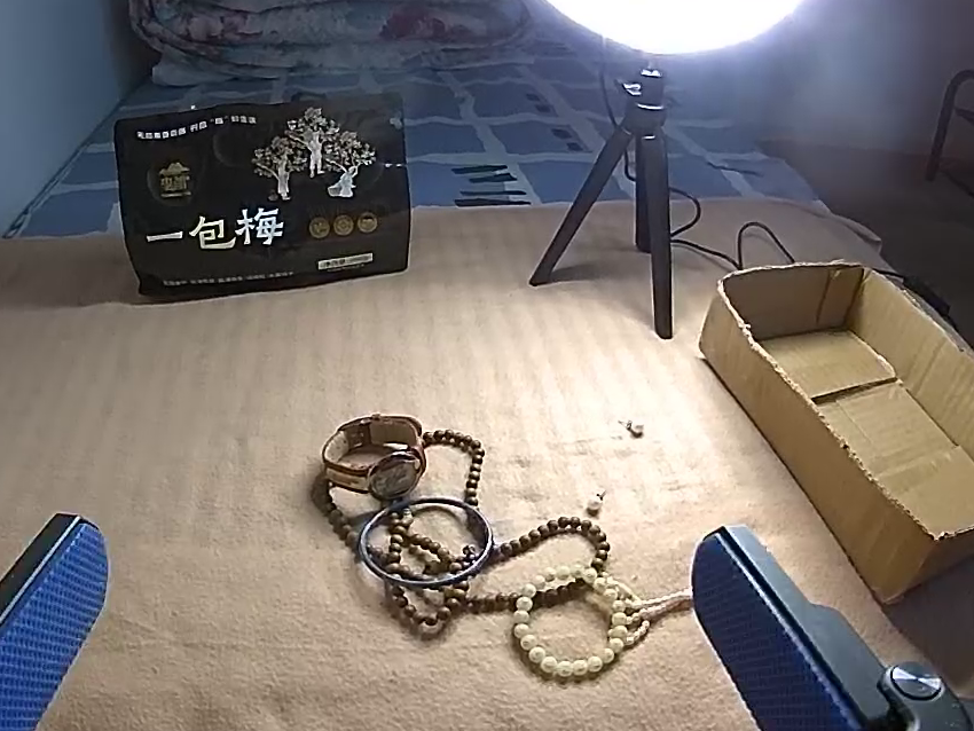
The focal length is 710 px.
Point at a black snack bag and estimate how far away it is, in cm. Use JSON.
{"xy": [271, 198], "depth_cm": 55.5}
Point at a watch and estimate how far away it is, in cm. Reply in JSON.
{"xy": [378, 462], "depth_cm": 39.4}
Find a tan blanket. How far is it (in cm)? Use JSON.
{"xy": [185, 405], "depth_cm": 46.6}
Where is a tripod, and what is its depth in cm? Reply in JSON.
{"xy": [651, 105], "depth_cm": 48.9}
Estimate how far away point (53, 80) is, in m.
0.86
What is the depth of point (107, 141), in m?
0.98
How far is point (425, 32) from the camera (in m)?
1.17
